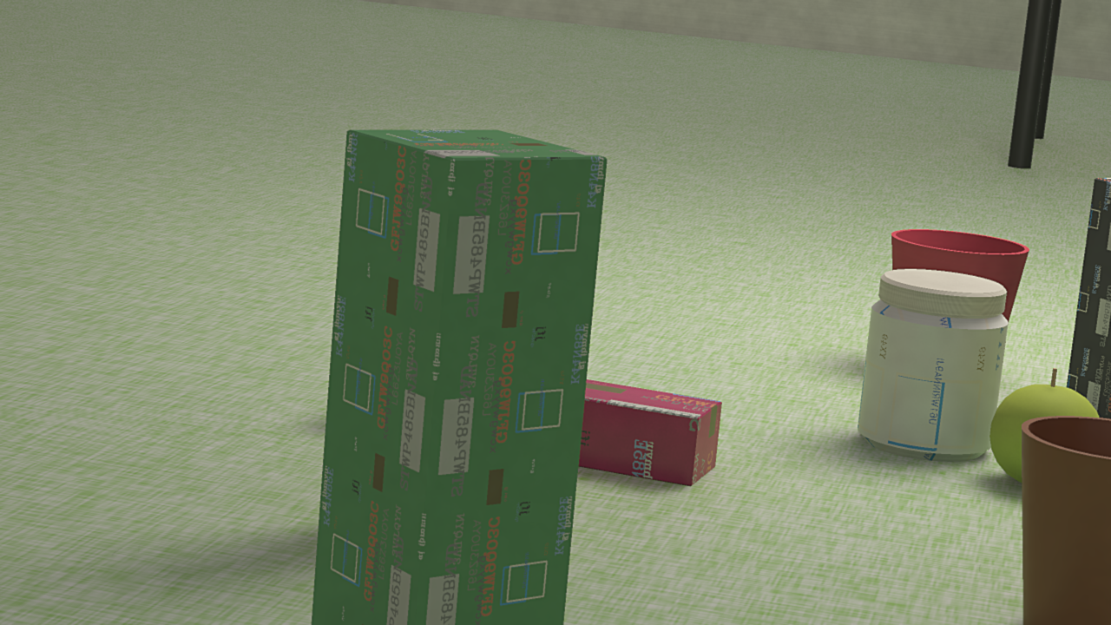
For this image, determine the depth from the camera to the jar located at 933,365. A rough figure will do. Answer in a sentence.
It's roughly 1.3 m from the lens.

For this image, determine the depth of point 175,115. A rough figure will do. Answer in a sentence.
It's roughly 2.6 m from the lens.

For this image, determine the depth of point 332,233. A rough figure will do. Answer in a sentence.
It's roughly 1.9 m from the lens.

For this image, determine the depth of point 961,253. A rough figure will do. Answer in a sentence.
It's roughly 1.5 m from the lens.

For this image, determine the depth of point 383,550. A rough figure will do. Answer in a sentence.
It's roughly 0.9 m from the lens.

